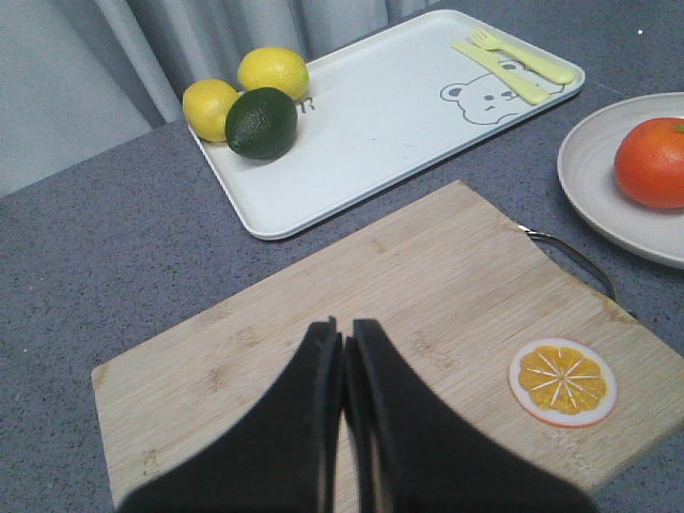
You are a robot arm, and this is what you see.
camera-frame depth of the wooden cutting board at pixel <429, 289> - 0.38m.
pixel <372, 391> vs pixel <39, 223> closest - Pixel <372, 391>.
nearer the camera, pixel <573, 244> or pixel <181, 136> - Pixel <573, 244>.
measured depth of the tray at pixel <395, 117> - 0.56m.
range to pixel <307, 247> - 0.46m.
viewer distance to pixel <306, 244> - 0.46m.
